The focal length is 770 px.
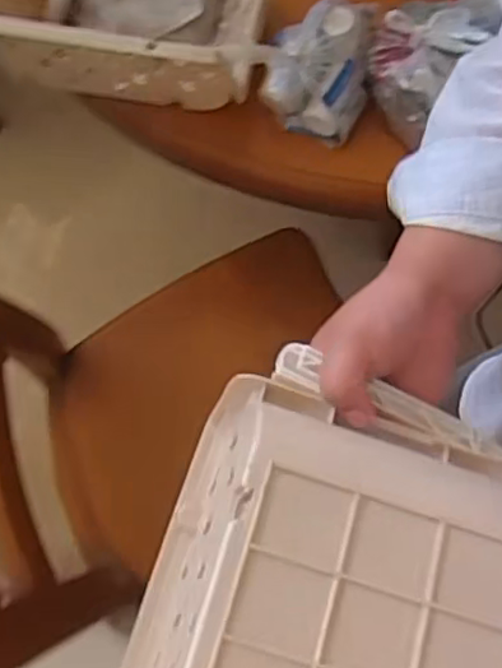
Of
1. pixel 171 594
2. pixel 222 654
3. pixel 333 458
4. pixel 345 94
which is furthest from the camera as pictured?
pixel 345 94

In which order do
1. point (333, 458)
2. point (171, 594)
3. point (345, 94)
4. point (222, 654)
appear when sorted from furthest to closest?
point (345, 94), point (171, 594), point (333, 458), point (222, 654)

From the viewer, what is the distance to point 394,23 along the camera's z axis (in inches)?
27.46

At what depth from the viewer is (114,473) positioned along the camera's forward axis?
1.024 meters

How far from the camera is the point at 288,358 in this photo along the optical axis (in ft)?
1.463

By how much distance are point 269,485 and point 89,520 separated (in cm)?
71.6

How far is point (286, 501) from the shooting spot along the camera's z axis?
367 millimetres

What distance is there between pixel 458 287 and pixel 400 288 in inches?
1.39

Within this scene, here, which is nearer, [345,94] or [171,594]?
[171,594]

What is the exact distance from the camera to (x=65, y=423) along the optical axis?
1.060m

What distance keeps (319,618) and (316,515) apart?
45 millimetres

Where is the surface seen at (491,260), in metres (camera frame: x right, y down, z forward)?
(0.142, -0.043, 0.451)

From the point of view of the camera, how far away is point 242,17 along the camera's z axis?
73.9 cm

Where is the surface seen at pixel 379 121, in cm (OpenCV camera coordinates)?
(12.8, -21.2, 76.1)

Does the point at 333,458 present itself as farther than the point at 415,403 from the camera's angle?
No

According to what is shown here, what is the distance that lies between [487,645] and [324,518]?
0.307 feet

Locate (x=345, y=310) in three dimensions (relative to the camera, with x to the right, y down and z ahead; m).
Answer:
(0.056, -0.014, 0.452)

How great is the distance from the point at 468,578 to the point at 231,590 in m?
0.113

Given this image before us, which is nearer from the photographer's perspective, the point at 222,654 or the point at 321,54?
the point at 222,654

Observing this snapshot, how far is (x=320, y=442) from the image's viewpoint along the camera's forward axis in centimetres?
40.0

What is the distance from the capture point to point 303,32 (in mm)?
728

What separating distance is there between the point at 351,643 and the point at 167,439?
0.690 metres

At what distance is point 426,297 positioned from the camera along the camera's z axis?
17.47 inches
